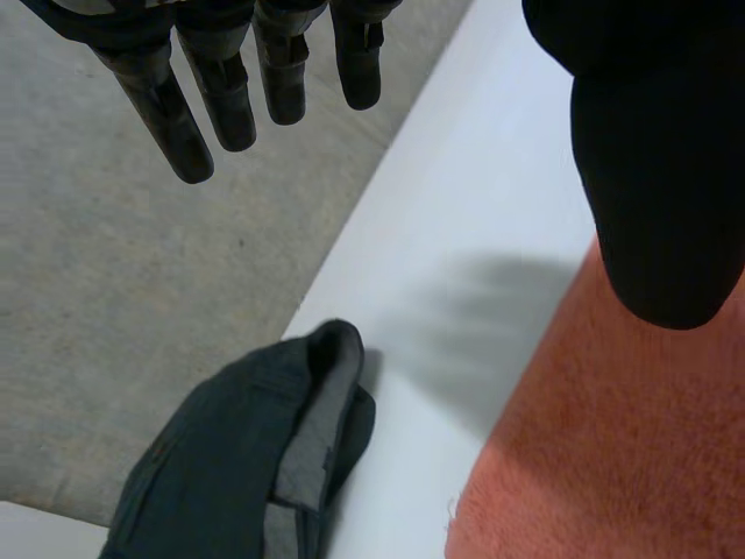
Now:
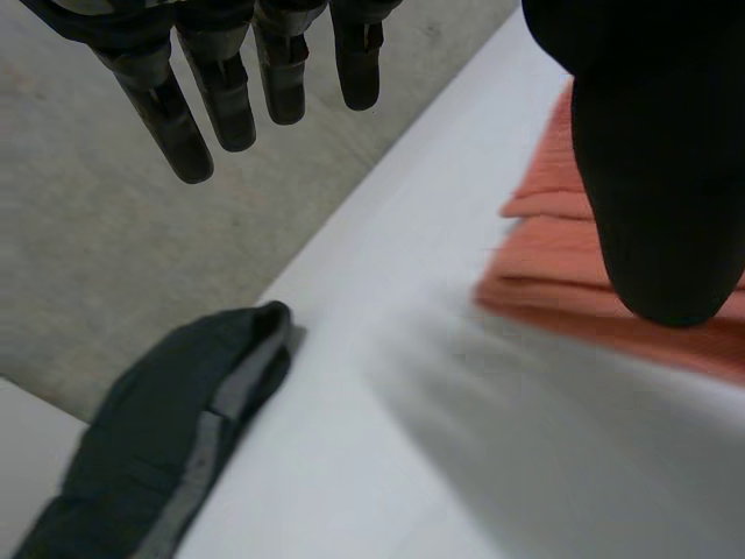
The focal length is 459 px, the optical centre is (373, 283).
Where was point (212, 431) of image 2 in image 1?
[287, 533]
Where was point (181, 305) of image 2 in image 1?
[194, 356]
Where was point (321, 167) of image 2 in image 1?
[330, 156]
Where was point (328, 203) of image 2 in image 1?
[346, 197]
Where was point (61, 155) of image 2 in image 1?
[9, 199]
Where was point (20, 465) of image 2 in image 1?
out of view
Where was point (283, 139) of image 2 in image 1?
[278, 130]
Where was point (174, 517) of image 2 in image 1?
out of view
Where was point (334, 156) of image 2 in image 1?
[342, 140]
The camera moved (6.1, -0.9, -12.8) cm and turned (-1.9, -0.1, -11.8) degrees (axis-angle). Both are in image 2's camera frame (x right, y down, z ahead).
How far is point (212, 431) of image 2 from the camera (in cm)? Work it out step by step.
In image 1: (287, 533)
Lens distortion: small
Without the rotation = (287, 533) rotated by (1.9, 0.1, 11.8) degrees = (242, 491)
Parallax in y = 491 - 431 = 60 px
Pixels from centre = 491 - 283 = 208 px
Depth = (focal length × move down - pixels from centre × move ahead) / parallax = (459 × (-0.9) - 208 × (-12.8)) / 60 = (-413.1 - (-2662.4)) / 60 = 2249.3 / 60 = 37.5 cm
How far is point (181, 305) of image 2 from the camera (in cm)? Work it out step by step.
In image 1: (194, 356)
Lens distortion: small
Without the rotation = (194, 356) rotated by (1.9, 0.1, 11.8) degrees = (186, 303)
Parallax in x = 186 - 181 = 5 px, too small to triangulate
Depth ≈ 67.1 cm
